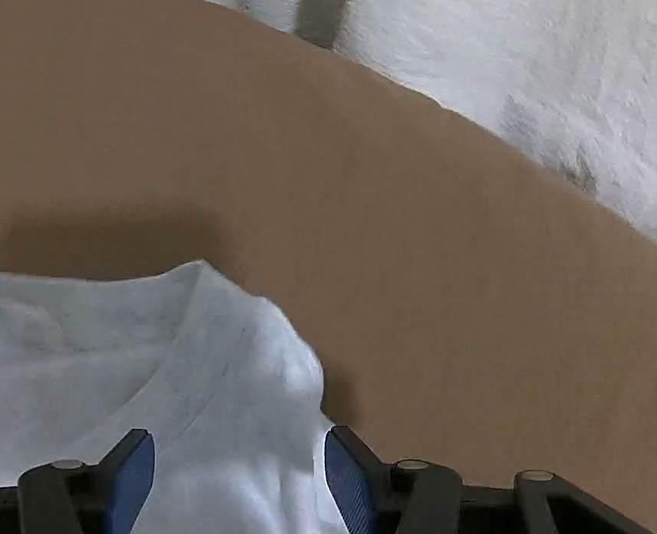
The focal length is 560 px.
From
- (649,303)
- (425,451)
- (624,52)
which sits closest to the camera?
(425,451)

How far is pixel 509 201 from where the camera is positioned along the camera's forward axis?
306 millimetres

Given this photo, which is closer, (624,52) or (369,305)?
(369,305)

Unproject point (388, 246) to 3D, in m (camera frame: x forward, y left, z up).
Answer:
(0.272, -0.029, 0.010)

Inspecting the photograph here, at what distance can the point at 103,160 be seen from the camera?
0.286 m

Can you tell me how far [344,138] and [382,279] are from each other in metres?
0.099

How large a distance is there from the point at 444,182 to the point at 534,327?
0.095m

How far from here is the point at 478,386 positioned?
0.232m

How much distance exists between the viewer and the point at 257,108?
0.328m

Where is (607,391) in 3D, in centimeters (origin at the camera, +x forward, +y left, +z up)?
(23.8, -13.2, -5.3)

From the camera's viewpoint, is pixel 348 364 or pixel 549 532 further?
pixel 348 364

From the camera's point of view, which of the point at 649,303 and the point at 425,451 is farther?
the point at 649,303

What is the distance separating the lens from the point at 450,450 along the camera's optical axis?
0.212 metres

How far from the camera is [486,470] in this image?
8.21 inches

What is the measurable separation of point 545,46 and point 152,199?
0.342 metres

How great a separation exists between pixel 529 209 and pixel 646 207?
20.2 centimetres

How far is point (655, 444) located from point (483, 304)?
10.8 cm

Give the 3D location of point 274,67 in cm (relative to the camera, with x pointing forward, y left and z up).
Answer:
(36.1, 3.2, 13.3)

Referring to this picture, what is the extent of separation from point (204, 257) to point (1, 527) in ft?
0.606

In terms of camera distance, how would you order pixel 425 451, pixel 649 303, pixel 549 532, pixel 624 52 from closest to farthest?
pixel 549 532 → pixel 425 451 → pixel 649 303 → pixel 624 52

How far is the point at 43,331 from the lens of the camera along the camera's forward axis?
0.689ft

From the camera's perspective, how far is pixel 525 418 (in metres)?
0.225

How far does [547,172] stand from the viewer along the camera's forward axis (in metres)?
0.334
